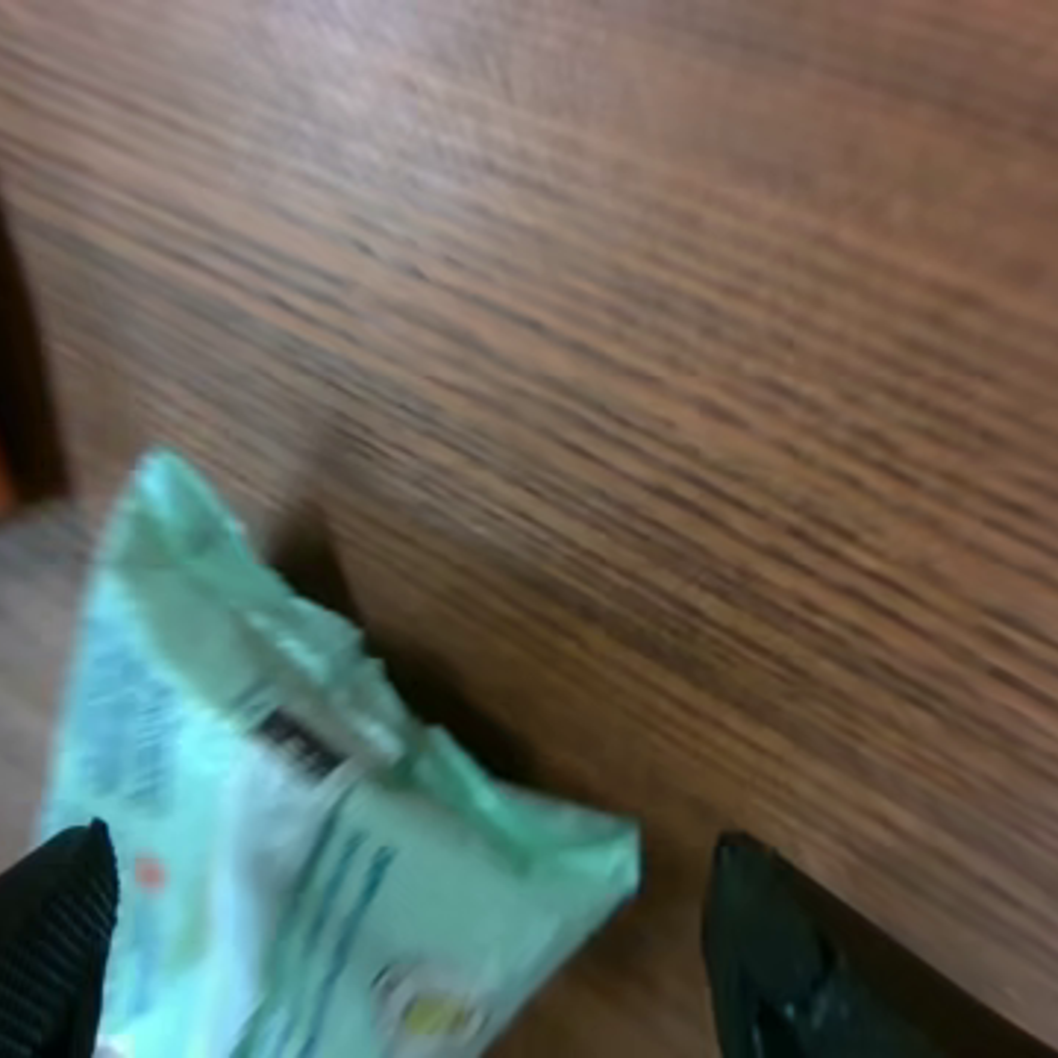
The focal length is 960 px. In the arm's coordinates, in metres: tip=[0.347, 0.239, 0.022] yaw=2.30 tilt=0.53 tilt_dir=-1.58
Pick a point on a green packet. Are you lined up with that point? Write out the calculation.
Green packet: at (368, 891)
Spot straight below the gripper: (421, 861)
Offset right in the image ≈ -0.005 m
Offset up in the image ≈ -0.003 m
Image right, in the arm's axes = (cos(yaw), sin(yaw)) = (cos(2.30), sin(2.30)) = (-0.666, 0.746)
Image up, in the arm's axes = (-sin(yaw), cos(yaw)) = (-0.746, -0.666)
Move = offset right · image right + offset up · image up = -0.005 · (-0.666, 0.746) + (-0.003) · (-0.746, -0.666) = (0.006, -0.002) m
Target = tip + move = (0.347, 0.239) + (0.006, -0.002) = (0.353, 0.237) m
Length of the move = √(0.006² + (-0.002)²) = 0.006 m
Lined up (within 0.02 m)? 0.006 < 0.02, so yes
